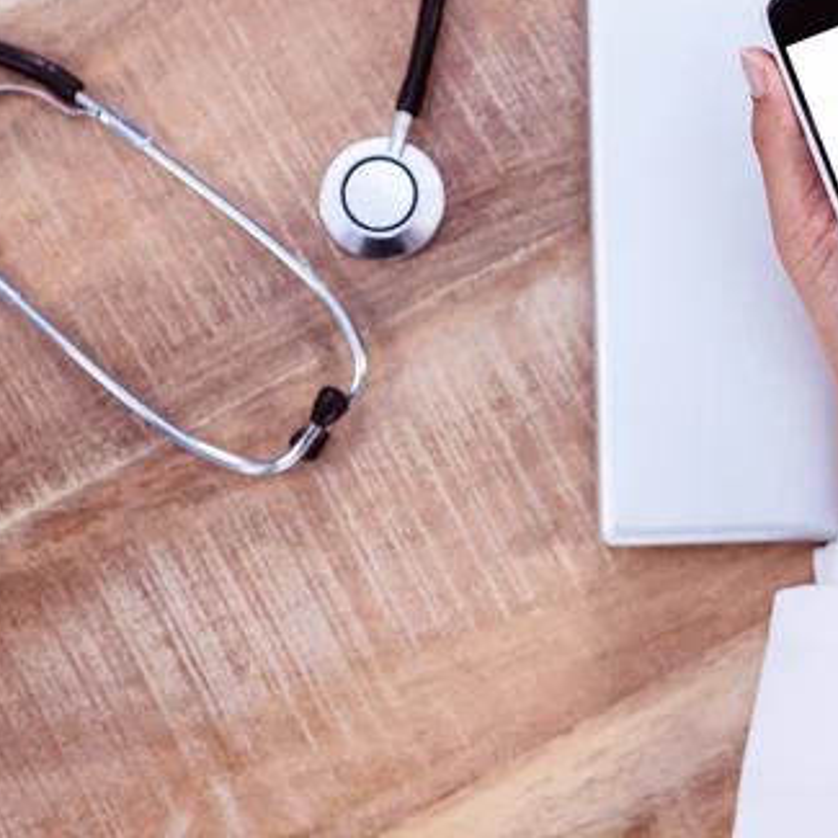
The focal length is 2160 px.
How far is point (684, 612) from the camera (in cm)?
75.4
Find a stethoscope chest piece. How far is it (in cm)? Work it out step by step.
Position in the image: (382, 199)
Opposite edges: (326, 228), (437, 168)
Size in the image = √((437 - 326)² + (228 - 168)²) = 126 px
Actual size ≈ 4.3 cm
Depth = focal length × actual size / size in the image = 2160 × 4.3 / 126 = 73.7 cm
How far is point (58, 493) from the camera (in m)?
0.742
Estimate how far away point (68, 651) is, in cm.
74.1
